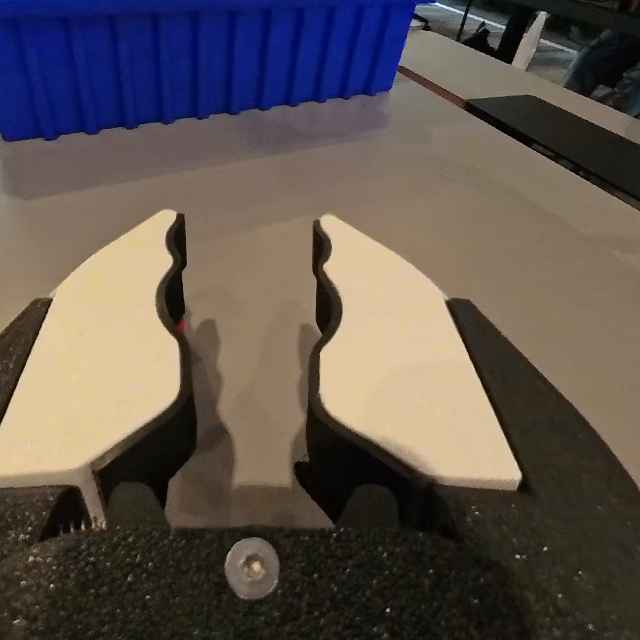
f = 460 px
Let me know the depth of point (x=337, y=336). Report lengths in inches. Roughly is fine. 3
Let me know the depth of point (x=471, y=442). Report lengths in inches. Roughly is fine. 3
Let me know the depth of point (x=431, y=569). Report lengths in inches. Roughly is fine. 2
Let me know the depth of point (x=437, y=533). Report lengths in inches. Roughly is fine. 3
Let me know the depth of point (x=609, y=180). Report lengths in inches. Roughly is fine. 15
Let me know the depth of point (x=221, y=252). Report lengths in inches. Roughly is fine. 10
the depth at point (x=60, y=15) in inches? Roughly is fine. 10
